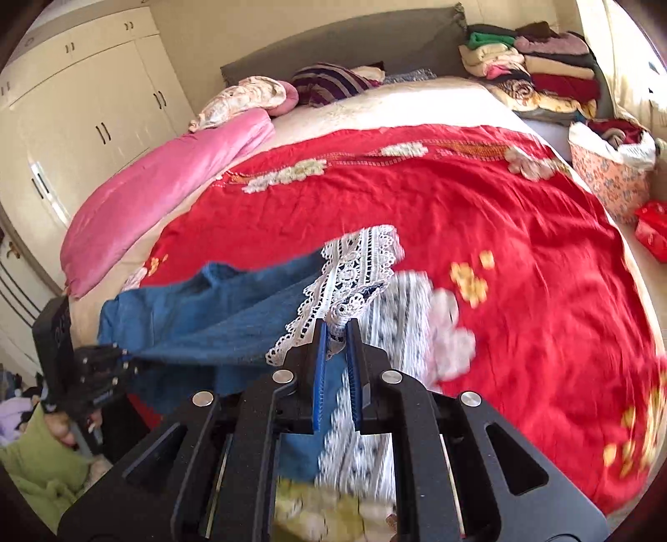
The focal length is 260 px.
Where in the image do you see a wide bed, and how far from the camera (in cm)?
(438, 104), 71.6 cm

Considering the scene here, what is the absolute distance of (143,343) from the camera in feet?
0.971

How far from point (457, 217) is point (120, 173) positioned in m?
1.182

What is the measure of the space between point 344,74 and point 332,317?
164.6 cm

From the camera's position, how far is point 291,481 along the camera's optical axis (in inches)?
5.89

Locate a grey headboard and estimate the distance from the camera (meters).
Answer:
(333,45), 1.444 meters

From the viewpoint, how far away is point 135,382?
235 mm

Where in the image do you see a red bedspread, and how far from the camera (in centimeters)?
(479,200), 28.8 centimeters

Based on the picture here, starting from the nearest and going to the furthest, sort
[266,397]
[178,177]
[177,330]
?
[266,397] → [177,330] → [178,177]

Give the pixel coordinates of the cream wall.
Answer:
(200, 21)

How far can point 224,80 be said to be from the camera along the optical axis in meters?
1.843

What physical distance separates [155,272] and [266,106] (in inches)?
44.69

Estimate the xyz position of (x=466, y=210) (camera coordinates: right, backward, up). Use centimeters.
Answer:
(16.8, -28.7, 7.1)

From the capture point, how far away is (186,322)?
10.51 inches

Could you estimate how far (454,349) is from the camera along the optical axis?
0.625ft

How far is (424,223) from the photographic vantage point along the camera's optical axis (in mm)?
308

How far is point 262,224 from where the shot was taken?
41.6 centimetres

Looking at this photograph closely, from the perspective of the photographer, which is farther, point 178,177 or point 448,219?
point 178,177

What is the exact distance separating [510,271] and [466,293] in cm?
5.8

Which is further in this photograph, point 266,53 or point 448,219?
point 266,53

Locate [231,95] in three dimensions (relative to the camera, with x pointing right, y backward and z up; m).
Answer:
(-0.532, -1.054, 0.895)

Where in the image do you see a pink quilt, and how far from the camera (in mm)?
(158, 183), 696 mm
